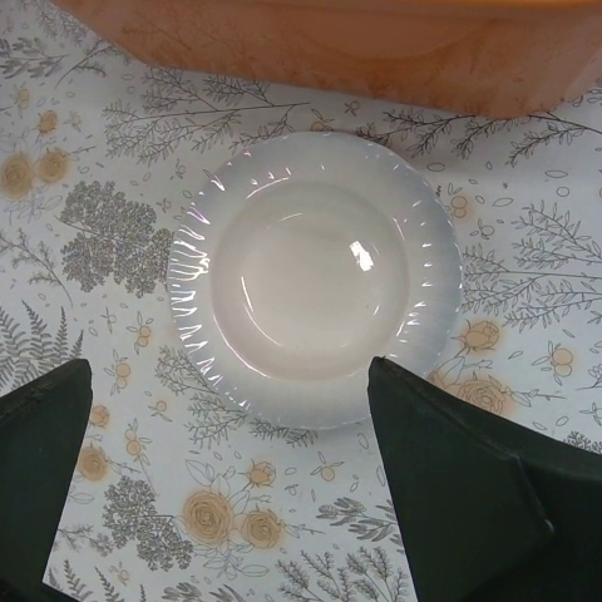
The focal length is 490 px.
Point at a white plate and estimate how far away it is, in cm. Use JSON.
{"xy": [315, 266], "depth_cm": 32.6}
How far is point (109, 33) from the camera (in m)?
0.309
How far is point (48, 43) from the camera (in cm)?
41.9
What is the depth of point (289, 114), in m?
0.344
